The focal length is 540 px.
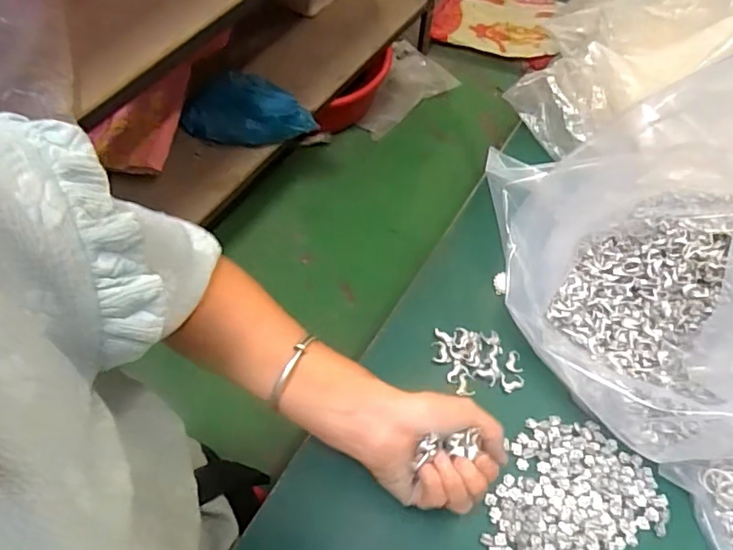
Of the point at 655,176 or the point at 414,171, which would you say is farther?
the point at 414,171

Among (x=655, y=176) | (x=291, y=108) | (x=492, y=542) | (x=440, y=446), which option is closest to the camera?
(x=440, y=446)

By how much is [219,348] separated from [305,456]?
0.113m

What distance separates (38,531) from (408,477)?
0.215 metres

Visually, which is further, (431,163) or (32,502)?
(431,163)

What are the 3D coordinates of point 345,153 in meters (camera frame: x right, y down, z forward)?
(-0.059, -0.340, 1.516)

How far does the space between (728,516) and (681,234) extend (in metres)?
0.227

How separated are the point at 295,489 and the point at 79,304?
233 millimetres

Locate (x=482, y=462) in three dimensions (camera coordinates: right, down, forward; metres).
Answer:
(0.076, 0.124, 0.358)

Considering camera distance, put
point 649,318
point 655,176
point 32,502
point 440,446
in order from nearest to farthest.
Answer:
point 32,502
point 440,446
point 649,318
point 655,176

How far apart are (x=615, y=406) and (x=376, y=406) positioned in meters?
0.217

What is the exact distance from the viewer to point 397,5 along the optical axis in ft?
4.793

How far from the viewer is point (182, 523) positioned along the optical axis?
0.399m

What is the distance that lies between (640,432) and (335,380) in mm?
260

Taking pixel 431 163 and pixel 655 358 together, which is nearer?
pixel 655 358

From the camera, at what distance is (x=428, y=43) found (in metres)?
1.620

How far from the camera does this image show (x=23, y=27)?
2.699ft

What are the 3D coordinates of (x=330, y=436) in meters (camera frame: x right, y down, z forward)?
(-0.024, 0.108, 0.361)

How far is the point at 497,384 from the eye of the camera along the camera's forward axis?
0.465 m

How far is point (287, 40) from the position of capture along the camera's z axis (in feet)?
4.842

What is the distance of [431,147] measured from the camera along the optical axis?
5.005ft

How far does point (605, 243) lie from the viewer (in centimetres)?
50.2

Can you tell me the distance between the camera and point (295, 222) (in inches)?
56.26
